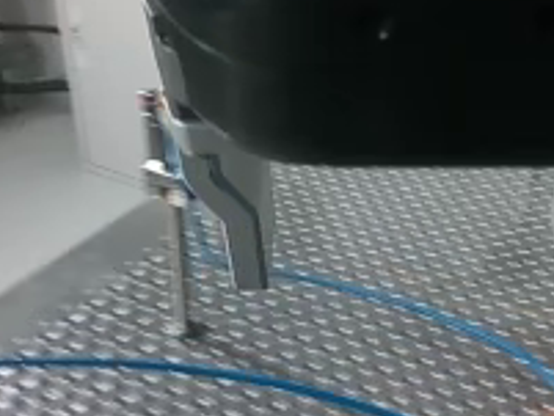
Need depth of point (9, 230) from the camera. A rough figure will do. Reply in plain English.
The camera is separated from point (9, 230) by 1.9 m.
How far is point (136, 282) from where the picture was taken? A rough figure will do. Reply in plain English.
The camera depth at point (136, 282) is 0.6 m.
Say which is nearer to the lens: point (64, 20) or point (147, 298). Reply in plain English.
Measured from the camera, the closer of point (64, 20) and point (147, 298) is point (147, 298).
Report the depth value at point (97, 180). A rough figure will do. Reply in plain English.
The depth of point (97, 180) is 2.1 m.
